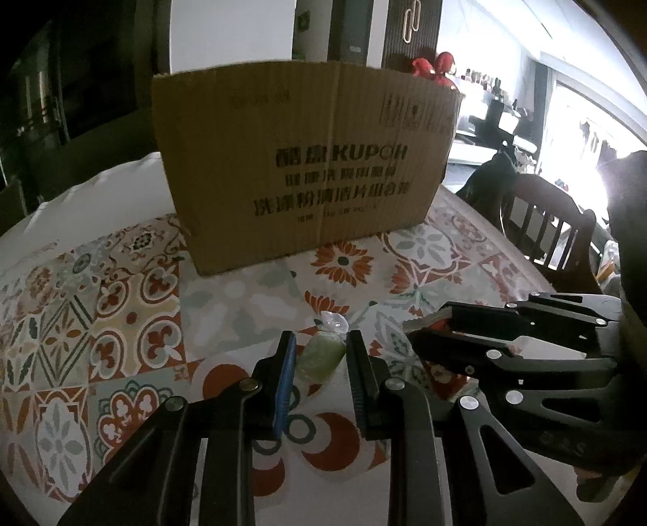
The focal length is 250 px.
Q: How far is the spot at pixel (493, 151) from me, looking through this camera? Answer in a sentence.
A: That's 241.7 cm.
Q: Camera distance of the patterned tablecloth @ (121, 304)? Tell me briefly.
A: Roughly 15.9 cm.
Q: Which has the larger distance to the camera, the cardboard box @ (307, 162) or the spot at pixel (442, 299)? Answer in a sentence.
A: The spot at pixel (442, 299) is farther.
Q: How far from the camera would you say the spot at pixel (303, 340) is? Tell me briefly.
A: 15.7 cm, roughly.
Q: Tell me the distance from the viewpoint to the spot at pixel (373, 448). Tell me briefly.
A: 11.2 cm or so.
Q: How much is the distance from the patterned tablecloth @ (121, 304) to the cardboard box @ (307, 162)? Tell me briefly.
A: Looks like 18.6 cm.
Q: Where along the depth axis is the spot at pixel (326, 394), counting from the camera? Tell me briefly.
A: Roughly 13.3 cm from the viewpoint.
